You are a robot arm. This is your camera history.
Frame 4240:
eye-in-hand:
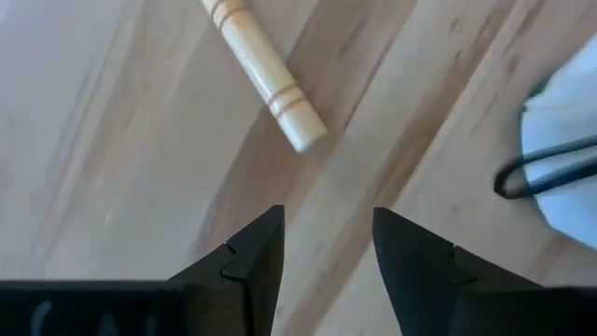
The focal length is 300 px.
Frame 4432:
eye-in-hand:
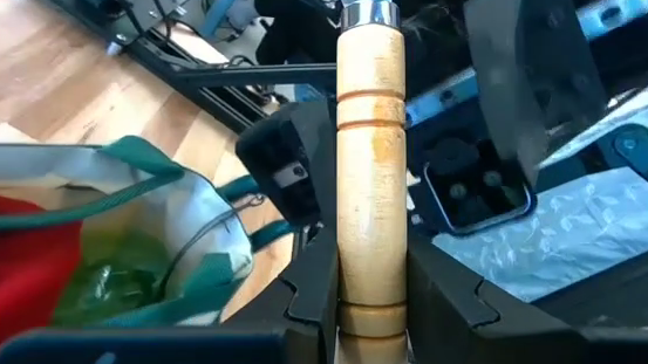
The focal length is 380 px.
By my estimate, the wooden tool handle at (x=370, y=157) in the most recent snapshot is 9.2 cm from the camera.
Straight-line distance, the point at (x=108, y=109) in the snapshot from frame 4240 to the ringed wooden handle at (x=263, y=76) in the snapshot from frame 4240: 9.0 cm.
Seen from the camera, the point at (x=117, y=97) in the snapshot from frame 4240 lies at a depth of 16.0 cm.
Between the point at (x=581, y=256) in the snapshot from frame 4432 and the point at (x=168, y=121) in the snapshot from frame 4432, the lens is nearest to the point at (x=168, y=121) in the snapshot from frame 4432.
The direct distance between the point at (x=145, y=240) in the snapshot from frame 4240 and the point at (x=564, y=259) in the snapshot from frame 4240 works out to 24.0 cm.
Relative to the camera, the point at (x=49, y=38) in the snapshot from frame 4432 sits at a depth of 42.5 cm.
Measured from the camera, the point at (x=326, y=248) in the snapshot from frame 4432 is 9.0 cm away.
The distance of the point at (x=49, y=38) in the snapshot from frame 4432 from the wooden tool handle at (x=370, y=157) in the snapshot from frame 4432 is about 48.5 cm.
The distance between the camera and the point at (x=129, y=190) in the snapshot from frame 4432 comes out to 21.4 cm.
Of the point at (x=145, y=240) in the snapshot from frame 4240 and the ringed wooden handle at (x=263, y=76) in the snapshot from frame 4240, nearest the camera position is the ringed wooden handle at (x=263, y=76) in the snapshot from frame 4240.
